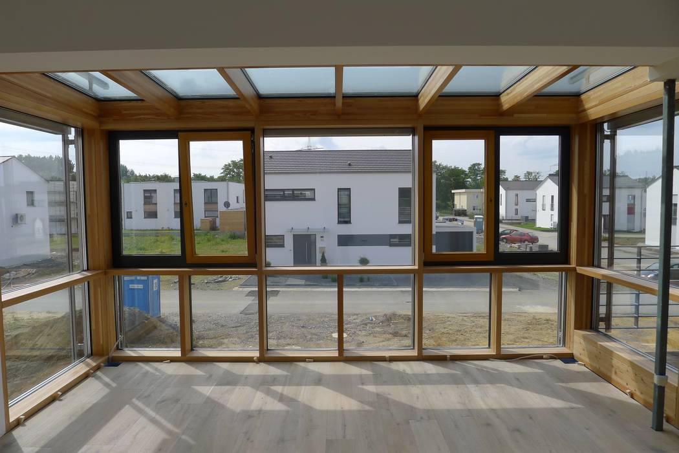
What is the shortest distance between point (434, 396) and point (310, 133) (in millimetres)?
2735

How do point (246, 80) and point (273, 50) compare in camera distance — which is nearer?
point (273, 50)

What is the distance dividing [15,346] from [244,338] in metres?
1.93

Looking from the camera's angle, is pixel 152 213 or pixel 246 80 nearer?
pixel 246 80

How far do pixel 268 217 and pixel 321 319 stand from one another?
1219 mm

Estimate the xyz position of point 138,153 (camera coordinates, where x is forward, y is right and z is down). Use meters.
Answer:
(4.28, -2.10, -0.76)

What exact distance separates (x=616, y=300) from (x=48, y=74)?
17.4 feet

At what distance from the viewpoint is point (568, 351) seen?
13.9 feet

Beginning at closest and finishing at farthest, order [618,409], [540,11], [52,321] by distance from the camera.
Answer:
[540,11] → [618,409] → [52,321]

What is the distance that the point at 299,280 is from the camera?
14.1 ft

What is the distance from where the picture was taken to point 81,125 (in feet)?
13.0

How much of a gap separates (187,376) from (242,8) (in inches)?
129

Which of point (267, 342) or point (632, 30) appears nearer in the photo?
point (632, 30)

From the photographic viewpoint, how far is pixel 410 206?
169 inches

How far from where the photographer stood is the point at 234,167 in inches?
166

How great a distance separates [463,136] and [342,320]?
7.43ft

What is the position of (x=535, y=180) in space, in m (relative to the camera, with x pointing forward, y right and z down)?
(4.27, 2.04, -0.48)

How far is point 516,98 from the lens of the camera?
11.9 ft

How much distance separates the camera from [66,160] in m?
3.93

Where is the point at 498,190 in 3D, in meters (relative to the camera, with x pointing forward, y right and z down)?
(4.27, 1.66, -0.37)

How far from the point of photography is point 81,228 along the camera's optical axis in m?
4.13

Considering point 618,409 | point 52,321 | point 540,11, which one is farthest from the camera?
point 52,321

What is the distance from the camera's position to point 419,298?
4188 mm
